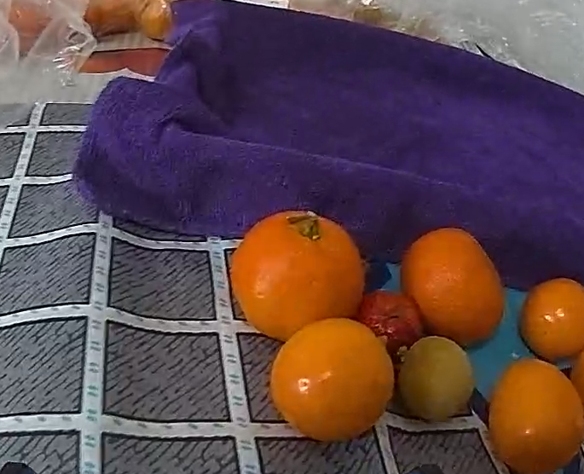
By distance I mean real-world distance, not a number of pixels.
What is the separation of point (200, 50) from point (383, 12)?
22.2cm

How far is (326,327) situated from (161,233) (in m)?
0.085

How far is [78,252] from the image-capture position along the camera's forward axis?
17.1cm

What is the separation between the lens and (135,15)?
1.221ft

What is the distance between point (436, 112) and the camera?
0.331 metres

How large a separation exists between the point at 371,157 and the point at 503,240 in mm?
87

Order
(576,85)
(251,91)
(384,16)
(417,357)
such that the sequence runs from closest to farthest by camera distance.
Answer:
(417,357), (251,91), (384,16), (576,85)

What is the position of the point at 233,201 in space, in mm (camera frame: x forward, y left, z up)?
(191, 21, 13)

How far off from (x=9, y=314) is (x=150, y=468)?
72 mm

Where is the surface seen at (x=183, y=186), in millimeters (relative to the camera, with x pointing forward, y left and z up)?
(188, 39, 19)

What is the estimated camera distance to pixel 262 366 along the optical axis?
15.8 centimetres

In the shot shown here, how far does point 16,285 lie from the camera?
16.2cm

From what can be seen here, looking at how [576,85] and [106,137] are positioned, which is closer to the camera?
[106,137]

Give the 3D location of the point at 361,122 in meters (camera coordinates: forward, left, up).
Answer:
(0.291, -0.040, 0.065)

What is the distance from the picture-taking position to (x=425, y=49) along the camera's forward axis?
1.153ft

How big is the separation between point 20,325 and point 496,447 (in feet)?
0.509

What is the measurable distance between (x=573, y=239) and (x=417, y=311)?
8.7cm

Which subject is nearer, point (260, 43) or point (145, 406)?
point (145, 406)

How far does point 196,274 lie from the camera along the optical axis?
0.599 ft

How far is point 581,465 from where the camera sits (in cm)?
15.0

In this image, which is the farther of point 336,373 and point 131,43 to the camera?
point 131,43

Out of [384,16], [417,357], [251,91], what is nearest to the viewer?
[417,357]

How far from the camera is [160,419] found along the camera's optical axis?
13.5cm
